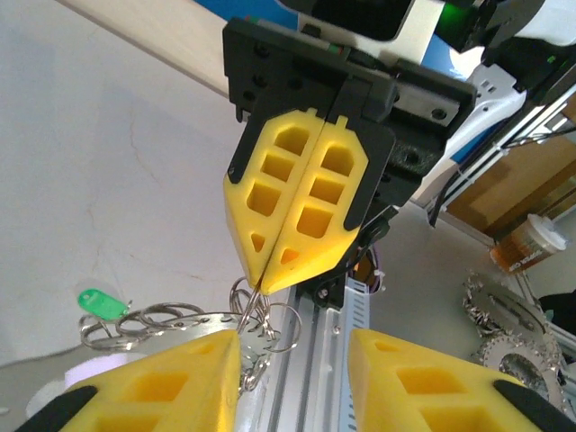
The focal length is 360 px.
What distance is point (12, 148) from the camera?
0.415 meters

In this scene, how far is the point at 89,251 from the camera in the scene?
37.9 centimetres

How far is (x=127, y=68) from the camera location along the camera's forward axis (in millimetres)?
634

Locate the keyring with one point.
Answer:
(245,305)

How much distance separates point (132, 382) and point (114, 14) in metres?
0.821

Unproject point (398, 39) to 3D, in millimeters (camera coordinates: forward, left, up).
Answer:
(129, -40, 65)

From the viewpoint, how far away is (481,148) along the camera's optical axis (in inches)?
28.10

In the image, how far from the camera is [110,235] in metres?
0.402

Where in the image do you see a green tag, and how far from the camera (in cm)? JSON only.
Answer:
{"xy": [100, 301], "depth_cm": 34.8}

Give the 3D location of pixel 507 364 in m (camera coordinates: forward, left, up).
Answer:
(0.562, -0.350, -0.238)

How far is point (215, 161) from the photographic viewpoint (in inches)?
22.74

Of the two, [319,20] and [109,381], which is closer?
[109,381]

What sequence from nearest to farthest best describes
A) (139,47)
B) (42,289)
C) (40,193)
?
(42,289) < (40,193) < (139,47)

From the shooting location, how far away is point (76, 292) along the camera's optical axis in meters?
0.344

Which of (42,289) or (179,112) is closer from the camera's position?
(42,289)

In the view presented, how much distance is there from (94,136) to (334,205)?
47.9 cm

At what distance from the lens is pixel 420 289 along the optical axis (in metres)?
0.611

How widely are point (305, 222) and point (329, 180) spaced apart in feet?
0.056

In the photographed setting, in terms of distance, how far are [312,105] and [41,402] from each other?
31.6 cm
